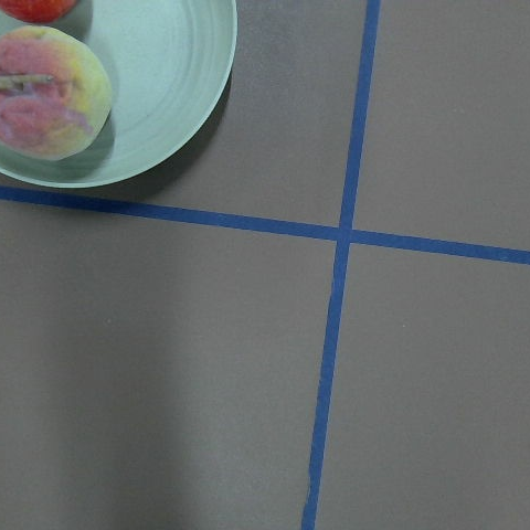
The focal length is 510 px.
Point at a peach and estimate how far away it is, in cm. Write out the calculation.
Location: (48, 120)
Edge pixels: (25, 153), (65, 33)
Span in pixels = √((65 − 25)² + (153 − 33)²) = 126 px
True span ≈ 7.7 cm
Depth = focal length × true span / span in pixels = 510 × 7.7 / 126 = 31.2 cm
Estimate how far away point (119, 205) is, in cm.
38.3
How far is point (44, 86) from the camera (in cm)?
29.9
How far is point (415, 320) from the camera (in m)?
0.395
